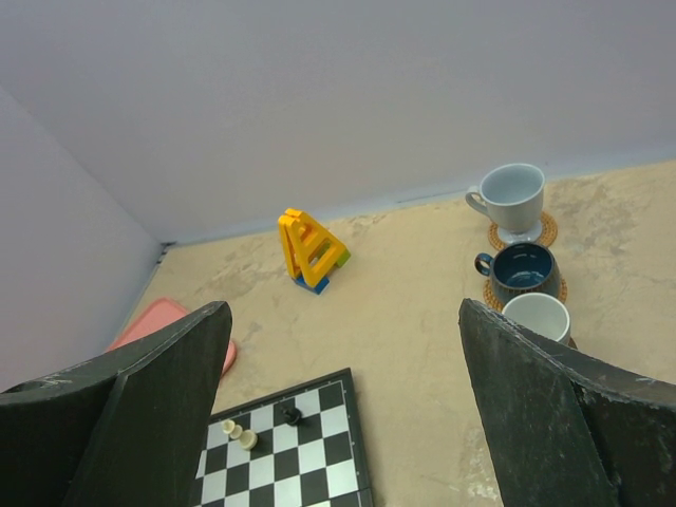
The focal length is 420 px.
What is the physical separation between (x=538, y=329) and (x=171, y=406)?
0.45 metres

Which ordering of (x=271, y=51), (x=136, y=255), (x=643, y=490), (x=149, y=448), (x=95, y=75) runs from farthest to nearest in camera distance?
(x=136, y=255)
(x=95, y=75)
(x=271, y=51)
(x=149, y=448)
(x=643, y=490)

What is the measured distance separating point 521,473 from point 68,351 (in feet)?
3.15

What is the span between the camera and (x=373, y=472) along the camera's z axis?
49.6 cm

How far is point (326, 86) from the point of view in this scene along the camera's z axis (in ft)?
2.20

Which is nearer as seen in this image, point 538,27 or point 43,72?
point 538,27

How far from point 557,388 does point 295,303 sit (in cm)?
66.9

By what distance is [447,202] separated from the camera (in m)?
0.75

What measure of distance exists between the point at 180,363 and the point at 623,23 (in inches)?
26.67

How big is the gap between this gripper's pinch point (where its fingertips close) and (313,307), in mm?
566

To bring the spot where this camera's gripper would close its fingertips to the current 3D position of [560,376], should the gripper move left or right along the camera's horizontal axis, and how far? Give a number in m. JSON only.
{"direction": "right", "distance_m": 0.043}

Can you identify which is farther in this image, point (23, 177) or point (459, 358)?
point (23, 177)

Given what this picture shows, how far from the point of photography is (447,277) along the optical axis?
2.110ft

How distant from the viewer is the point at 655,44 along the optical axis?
547 mm

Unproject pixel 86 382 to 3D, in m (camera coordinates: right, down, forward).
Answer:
(-0.048, 0.022, 0.075)

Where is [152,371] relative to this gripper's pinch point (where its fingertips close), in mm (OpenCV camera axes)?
(-42, 7, -58)

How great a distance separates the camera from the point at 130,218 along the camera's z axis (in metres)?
1.01

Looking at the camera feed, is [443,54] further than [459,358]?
Yes

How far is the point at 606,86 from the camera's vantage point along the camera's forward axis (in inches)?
23.44

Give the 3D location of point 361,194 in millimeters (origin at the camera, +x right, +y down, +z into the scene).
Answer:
(31, -130, 831)

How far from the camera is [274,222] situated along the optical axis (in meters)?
0.92

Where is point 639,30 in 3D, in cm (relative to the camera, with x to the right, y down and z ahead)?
(38.3, -30.1, 53.7)

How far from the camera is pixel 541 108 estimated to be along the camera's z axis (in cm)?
63.6

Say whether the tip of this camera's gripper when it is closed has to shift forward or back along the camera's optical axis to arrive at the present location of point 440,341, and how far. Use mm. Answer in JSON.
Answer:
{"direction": "forward", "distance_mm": 426}

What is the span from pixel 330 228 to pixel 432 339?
1.118 ft

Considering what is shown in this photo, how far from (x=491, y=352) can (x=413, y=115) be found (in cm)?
63.0

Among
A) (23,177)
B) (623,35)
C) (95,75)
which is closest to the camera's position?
(623,35)
